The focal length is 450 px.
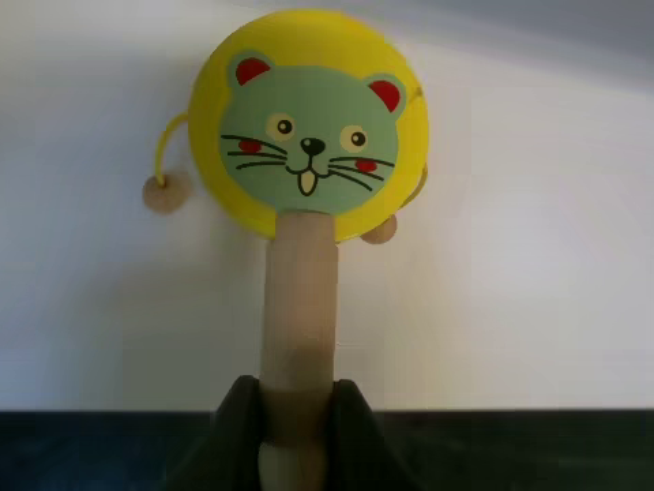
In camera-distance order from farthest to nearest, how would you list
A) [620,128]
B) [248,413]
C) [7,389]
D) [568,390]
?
[620,128] > [568,390] > [7,389] > [248,413]

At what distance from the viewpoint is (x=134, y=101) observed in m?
0.14

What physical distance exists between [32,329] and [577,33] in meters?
0.26

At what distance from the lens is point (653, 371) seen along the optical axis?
0.18m

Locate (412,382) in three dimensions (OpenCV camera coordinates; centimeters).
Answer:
(2.8, 4.5, 15.0)

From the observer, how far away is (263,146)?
84mm

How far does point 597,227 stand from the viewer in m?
0.20

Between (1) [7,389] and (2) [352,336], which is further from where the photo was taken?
(2) [352,336]

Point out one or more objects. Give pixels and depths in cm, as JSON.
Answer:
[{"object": "lion drum", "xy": [312, 130], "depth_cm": 8.5}]

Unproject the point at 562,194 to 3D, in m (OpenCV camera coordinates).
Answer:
(0.098, -0.021, 0.194)

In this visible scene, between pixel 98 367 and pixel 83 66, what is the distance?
0.10 m

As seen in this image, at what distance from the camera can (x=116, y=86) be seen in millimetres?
140

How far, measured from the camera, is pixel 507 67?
202mm

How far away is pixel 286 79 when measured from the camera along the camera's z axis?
0.279 feet

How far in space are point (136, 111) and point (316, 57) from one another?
0.08 m

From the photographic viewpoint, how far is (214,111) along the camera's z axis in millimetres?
84

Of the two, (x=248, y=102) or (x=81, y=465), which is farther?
(x=81, y=465)

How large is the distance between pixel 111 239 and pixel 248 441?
84 mm
